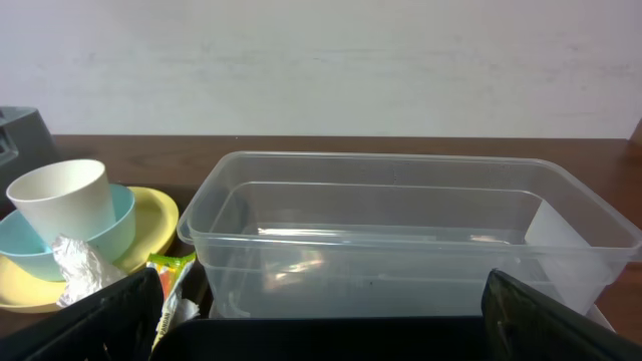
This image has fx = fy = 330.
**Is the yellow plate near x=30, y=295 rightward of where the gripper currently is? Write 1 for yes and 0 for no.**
0

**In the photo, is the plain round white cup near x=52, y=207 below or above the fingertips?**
above

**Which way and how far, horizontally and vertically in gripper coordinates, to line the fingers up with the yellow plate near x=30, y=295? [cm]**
left: 26.0 cm and down: 14.5 cm

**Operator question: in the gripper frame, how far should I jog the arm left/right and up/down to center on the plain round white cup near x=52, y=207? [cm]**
left: 23.1 cm and down: 6.6 cm

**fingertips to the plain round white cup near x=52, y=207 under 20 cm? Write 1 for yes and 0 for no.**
0

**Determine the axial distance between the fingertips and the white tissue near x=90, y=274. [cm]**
12.2 cm

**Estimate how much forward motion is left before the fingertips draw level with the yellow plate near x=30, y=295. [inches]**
5.8 in

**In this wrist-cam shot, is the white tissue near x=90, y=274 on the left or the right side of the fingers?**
left

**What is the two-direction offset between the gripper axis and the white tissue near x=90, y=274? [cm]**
left: 17.5 cm and down: 9.8 cm

